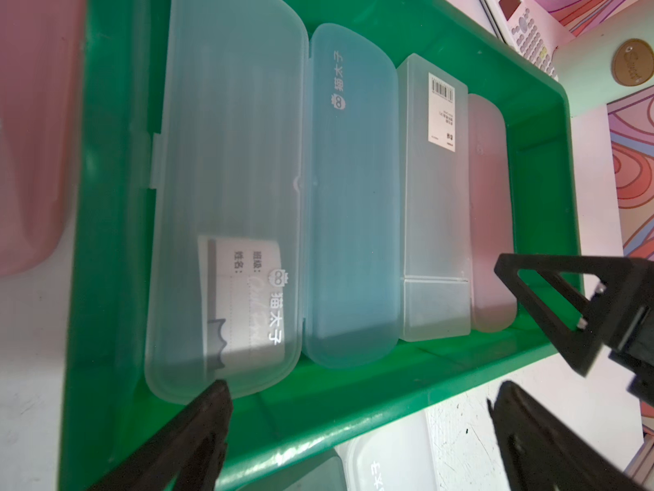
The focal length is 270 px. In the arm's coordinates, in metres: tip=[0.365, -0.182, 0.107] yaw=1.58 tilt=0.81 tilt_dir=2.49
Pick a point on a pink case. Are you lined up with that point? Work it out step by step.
Pink case: pixel (495, 305)
Where the gripper would land if it went straight down: (295, 355)
Offset right in the picture ≈ 0.192 m
Offset up in the picture ≈ 0.015 m
Picture right, in the arm's axes = (cos(yaw), sin(yaw)) = (cos(1.58), sin(1.58)) = (-0.009, 1.000)
Picture up, in the arm's axes = (-sin(yaw), cos(yaw)) = (-1.000, -0.009)
Move = offset right × picture right + offset up × picture up = 0.192 × (-0.009, 1.000) + 0.015 × (-1.000, -0.009) = (-0.017, 0.192) m
Target = tip + move = (0.365, -0.182) + (-0.017, 0.192) = (0.348, 0.010) m
Length of the move = √((-0.017)² + 0.192²) = 0.193 m
Lined up (within 0.02 m)? 0.193 ≥ 0.02, so no
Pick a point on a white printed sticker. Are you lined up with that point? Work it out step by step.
White printed sticker: pixel (440, 91)
Where the gripper would land if it went straight down: (295, 355)
Offset right in the picture ≈ 0.116 m
Offset up in the picture ≈ 0.184 m
Picture right, in the arm's axes = (cos(yaw), sin(yaw)) = (cos(1.58), sin(1.58)) = (-0.009, 1.000)
Picture up, in the arm's axes = (-sin(yaw), cos(yaw)) = (-1.000, -0.009)
Move = offset right × picture right + offset up × picture up = 0.116 × (-0.009, 1.000) + 0.184 × (-1.000, -0.009) = (-0.185, 0.114) m
Target = tip + move = (0.365, -0.182) + (-0.185, 0.114) = (0.180, -0.068) m
Length of the move = √((-0.185)² + 0.114²) = 0.217 m
Lined up (within 0.02 m)? 0.217 ≥ 0.02, so no
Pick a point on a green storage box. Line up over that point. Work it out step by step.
Green storage box: pixel (443, 370)
Where the gripper would land if it went straight down: (295, 355)
Offset right in the picture ≈ 0.090 m
Offset up in the picture ≈ -0.017 m
Picture right, in the arm's axes = (cos(yaw), sin(yaw)) = (cos(1.58), sin(1.58)) = (-0.009, 1.000)
Picture up, in the arm's axes = (-sin(yaw), cos(yaw)) = (-1.000, -0.009)
Move = offset right × picture right + offset up × picture up = 0.090 × (-0.009, 1.000) + (-0.017) × (-1.000, -0.009) = (0.016, 0.090) m
Target = tip + move = (0.365, -0.182) + (0.016, 0.090) = (0.381, -0.092) m
Length of the move = √(0.016² + 0.090²) = 0.091 m
Lined up to begin with (within 0.02 m)? 0.091 ≥ 0.02, so no
